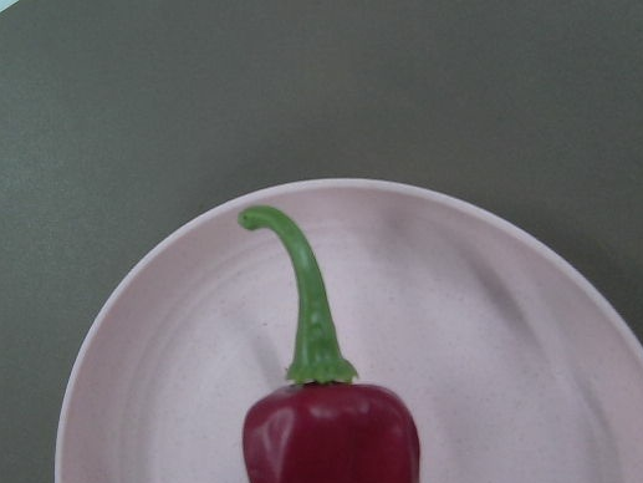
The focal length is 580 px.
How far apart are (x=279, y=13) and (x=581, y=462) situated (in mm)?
190

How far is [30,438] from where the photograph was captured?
23.9 centimetres

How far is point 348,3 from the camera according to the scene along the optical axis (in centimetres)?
21.6

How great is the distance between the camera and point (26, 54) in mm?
247

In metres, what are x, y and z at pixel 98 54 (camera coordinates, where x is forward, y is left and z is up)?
(0.239, 0.094, 0.079)

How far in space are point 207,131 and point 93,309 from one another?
0.285 feet

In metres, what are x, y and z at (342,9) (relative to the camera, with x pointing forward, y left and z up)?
(0.217, -0.008, 0.087)

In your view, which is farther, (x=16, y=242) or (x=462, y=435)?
(x=16, y=242)

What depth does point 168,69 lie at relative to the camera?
232mm

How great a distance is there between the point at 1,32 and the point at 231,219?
153 millimetres

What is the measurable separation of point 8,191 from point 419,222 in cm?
17.9

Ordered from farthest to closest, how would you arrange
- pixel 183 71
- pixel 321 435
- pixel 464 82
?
pixel 183 71 > pixel 464 82 > pixel 321 435

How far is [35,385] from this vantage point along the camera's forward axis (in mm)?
239

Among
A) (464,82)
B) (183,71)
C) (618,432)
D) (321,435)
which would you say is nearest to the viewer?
(321,435)

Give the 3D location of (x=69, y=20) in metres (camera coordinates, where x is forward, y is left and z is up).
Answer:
(0.243, 0.108, 0.095)

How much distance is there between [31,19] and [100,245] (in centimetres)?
10.6

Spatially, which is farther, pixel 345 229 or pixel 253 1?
pixel 253 1

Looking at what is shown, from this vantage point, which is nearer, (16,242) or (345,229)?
(345,229)

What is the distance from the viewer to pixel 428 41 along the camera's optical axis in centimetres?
20.9

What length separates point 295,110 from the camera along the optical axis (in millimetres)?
219

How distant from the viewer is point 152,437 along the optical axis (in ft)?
0.695

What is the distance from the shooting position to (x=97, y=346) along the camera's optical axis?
0.195m

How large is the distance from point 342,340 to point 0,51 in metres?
0.197
